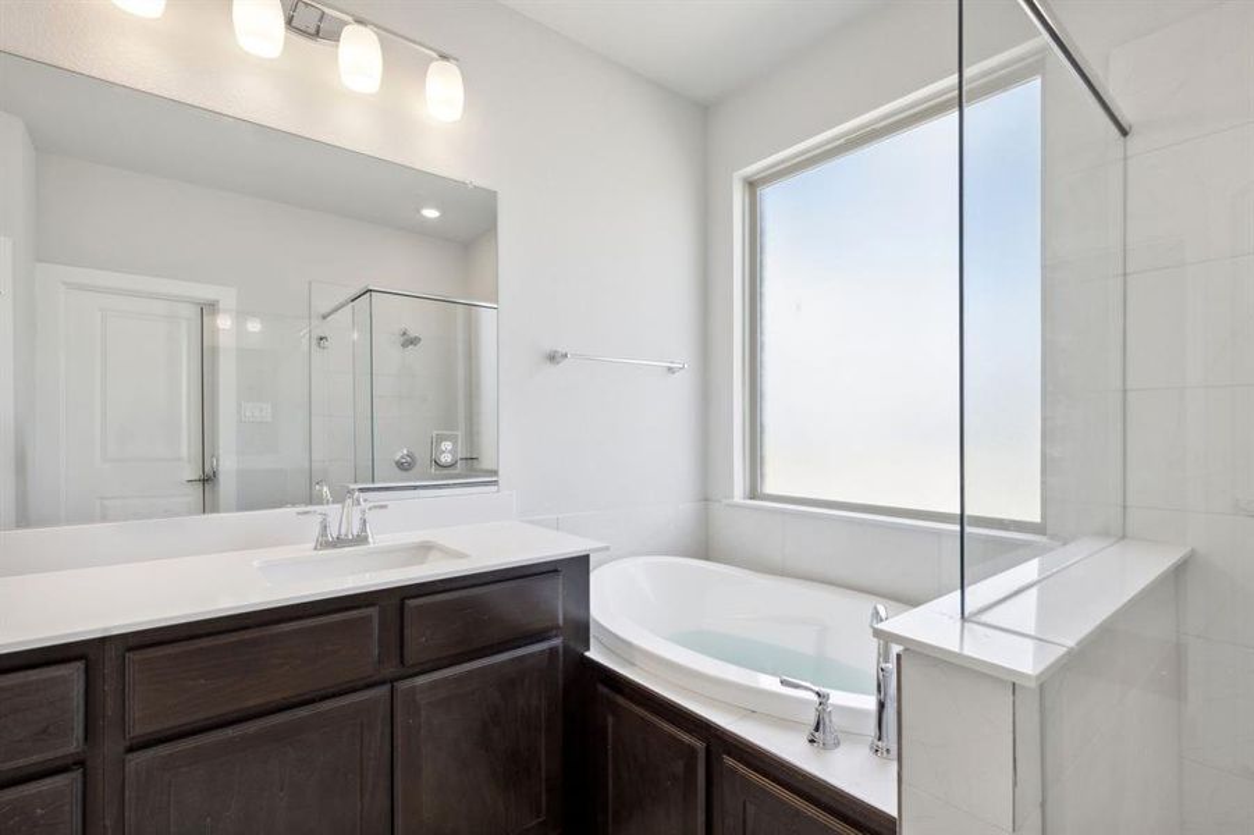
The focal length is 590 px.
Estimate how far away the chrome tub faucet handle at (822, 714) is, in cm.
123.3
